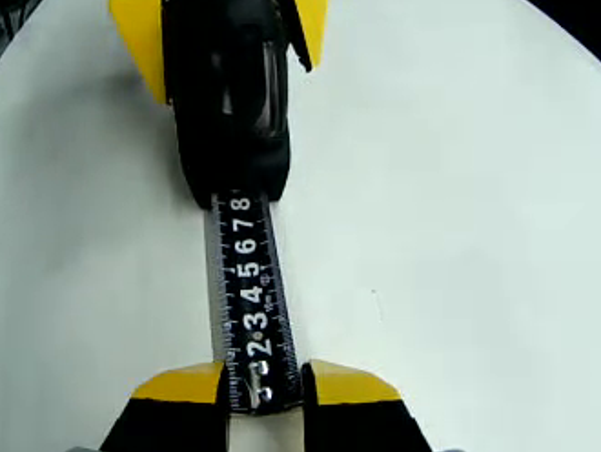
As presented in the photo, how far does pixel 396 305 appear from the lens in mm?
150

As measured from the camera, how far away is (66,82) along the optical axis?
21.1 cm

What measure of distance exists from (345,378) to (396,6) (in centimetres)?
31.6

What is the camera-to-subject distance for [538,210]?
0.599 ft

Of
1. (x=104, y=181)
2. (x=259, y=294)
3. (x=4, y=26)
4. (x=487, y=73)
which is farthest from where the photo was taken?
(x=4, y=26)

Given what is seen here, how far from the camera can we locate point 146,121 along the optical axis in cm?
19.5

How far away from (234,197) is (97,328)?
0.250 feet

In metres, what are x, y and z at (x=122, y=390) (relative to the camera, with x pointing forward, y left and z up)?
(0.120, 0.062, -0.062)

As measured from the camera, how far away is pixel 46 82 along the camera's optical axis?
0.211m

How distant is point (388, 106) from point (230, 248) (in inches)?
5.21

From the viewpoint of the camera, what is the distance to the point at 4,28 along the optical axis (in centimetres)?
88.3

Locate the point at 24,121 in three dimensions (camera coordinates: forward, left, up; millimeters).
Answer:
(189, 171, 62)

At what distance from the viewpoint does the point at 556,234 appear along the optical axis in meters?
0.175

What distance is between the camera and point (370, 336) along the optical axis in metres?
0.142

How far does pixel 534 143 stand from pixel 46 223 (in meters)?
0.282

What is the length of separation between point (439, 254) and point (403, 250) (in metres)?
0.017

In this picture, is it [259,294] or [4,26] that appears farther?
[4,26]

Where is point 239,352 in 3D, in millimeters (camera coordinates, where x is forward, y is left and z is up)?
(123, 19, -42)

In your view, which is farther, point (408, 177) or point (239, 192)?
point (408, 177)

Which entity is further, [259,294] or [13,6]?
[13,6]

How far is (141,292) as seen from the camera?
0.142 meters

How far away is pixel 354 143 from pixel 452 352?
0.114 meters

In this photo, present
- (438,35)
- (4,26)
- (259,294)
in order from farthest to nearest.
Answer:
1. (4,26)
2. (438,35)
3. (259,294)
